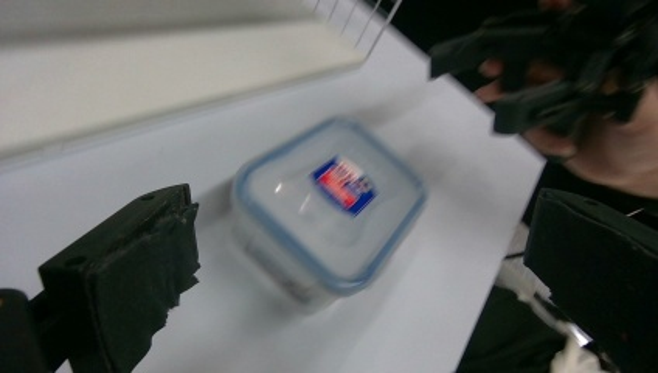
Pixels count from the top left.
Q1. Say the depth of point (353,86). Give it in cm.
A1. 39.2 centimeters.

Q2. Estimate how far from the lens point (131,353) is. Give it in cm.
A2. 6.4 centimeters.

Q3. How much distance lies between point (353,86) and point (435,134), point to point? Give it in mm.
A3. 114 millimeters.

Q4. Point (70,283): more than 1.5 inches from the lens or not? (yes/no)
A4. Yes.

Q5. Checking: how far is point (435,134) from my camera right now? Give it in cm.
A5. 40.5 centimeters.

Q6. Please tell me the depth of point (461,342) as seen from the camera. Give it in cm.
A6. 23.5 centimeters.

